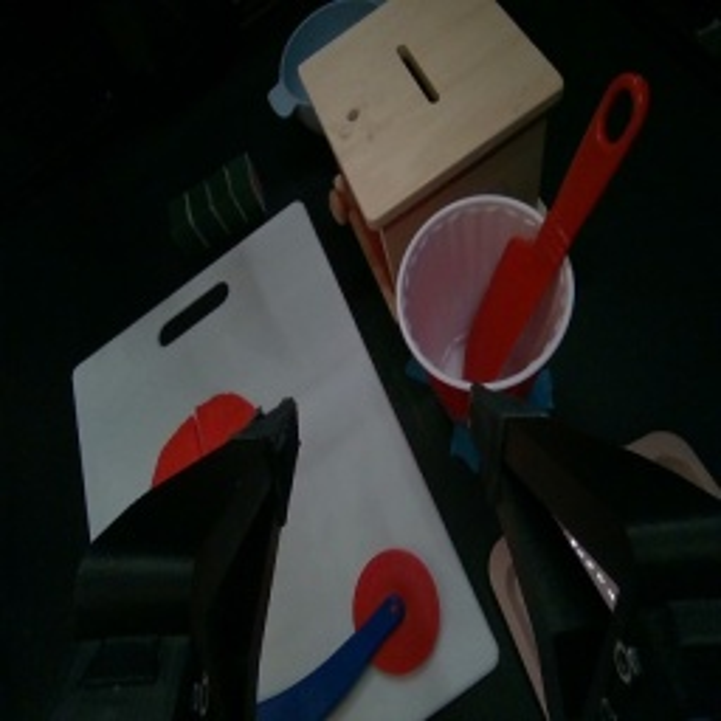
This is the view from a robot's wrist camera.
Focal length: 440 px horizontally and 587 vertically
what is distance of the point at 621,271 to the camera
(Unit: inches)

14

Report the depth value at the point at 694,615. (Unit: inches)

3

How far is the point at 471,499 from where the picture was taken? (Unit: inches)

12

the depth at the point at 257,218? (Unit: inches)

18

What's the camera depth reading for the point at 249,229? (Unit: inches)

18

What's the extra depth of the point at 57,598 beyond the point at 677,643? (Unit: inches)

12

